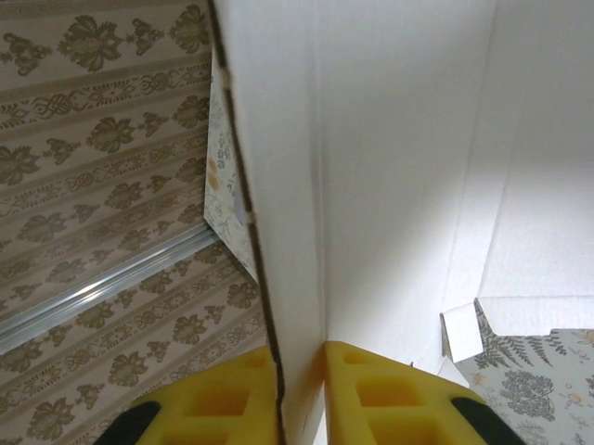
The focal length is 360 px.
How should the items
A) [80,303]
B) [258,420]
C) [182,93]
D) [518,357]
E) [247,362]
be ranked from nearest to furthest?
[258,420], [247,362], [518,357], [182,93], [80,303]

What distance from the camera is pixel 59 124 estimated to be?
473mm

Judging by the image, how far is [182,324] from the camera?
77.2cm

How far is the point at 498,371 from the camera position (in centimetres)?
39.1

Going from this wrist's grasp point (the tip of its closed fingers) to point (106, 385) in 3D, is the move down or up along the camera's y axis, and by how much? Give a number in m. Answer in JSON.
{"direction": "down", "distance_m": 0.270}

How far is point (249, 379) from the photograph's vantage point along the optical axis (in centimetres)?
7.2

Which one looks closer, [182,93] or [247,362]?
[247,362]

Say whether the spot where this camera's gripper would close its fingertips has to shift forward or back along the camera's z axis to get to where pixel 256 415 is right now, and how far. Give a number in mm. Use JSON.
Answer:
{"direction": "back", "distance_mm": 34}

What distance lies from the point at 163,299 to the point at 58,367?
0.22 meters

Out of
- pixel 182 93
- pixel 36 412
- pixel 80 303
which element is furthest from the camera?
pixel 80 303

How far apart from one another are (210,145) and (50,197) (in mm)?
266

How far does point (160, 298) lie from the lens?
0.79 meters

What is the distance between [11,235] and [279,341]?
64.0 centimetres

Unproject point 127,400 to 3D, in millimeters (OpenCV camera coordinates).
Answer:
(-319, 332, 665)

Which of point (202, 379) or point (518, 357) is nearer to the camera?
point (202, 379)

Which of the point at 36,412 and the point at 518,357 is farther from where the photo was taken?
the point at 36,412

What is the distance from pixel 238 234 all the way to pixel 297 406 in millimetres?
670

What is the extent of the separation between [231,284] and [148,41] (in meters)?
0.54

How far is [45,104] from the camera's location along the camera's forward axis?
1.454 ft

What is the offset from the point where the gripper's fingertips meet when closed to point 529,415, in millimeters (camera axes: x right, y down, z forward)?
(247, 173, 293)

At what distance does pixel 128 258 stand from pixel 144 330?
0.16m

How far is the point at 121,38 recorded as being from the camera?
1.467 ft

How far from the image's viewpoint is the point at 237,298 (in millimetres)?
835

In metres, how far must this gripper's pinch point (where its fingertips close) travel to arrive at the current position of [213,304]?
0.76

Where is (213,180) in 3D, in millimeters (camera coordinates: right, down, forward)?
(-169, -83, 716)

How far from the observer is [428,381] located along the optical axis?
69 mm

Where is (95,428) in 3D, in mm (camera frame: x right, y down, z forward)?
(-360, 363, 630)
